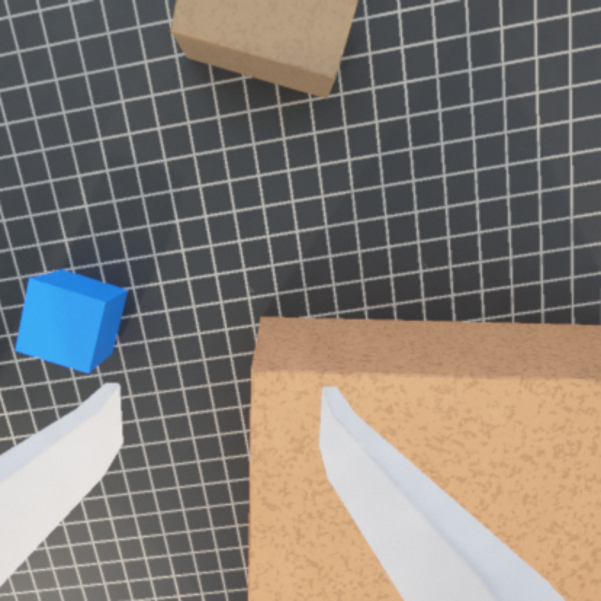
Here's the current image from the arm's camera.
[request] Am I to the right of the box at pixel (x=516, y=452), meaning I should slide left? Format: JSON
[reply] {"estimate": false}
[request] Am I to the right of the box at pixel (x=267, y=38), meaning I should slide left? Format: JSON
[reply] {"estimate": false}
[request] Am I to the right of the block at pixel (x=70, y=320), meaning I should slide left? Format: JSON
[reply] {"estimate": true}
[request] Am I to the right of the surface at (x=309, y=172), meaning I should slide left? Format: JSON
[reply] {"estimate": false}
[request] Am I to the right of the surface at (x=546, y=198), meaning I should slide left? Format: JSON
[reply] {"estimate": false}
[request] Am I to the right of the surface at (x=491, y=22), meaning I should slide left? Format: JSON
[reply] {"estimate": false}
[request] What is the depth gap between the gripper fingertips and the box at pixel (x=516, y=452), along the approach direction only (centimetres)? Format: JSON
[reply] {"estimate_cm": 2.3}
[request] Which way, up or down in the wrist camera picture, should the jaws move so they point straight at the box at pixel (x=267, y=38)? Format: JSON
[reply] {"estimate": "up"}
